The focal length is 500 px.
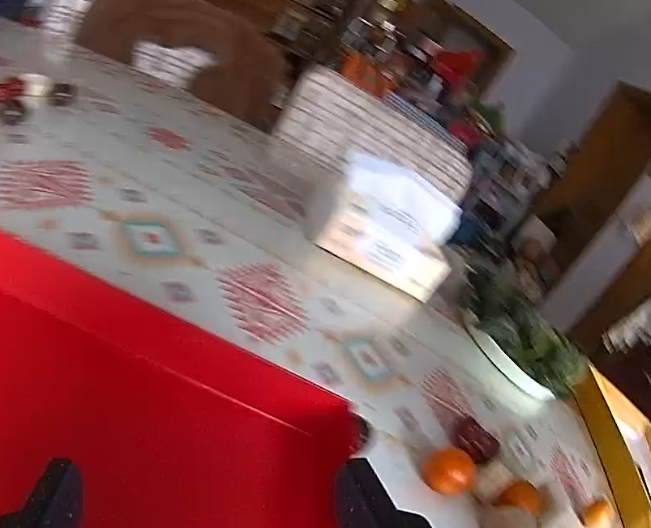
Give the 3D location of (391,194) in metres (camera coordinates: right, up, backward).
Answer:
(0.068, 0.070, -0.502)

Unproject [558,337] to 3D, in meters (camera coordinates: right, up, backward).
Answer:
(0.292, -0.078, -0.565)

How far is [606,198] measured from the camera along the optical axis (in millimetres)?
3280

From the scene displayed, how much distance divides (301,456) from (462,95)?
3162mm

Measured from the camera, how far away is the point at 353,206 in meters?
0.472

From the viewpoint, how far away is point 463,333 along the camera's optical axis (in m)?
0.549

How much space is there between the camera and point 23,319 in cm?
21.1

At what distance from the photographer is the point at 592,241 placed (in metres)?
3.181

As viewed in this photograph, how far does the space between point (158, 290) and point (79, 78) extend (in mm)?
399

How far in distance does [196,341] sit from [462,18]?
4.992m

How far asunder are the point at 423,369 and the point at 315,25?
3468 millimetres

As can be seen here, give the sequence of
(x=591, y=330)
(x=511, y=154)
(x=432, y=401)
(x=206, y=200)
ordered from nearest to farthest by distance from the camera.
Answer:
1. (x=432, y=401)
2. (x=206, y=200)
3. (x=591, y=330)
4. (x=511, y=154)

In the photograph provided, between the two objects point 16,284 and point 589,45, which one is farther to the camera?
point 589,45

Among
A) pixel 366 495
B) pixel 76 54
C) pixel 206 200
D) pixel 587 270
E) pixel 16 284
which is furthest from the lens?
pixel 587 270

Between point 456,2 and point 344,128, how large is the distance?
14.039 ft

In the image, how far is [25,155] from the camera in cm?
33.4

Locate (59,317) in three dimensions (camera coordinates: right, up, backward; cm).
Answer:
(-13.3, -2.5, -22.5)

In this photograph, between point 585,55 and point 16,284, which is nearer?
point 16,284

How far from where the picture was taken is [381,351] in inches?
15.77

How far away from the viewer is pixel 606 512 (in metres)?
0.380

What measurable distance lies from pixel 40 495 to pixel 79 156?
35.6 cm

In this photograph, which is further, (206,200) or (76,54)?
(76,54)

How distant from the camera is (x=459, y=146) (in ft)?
9.673
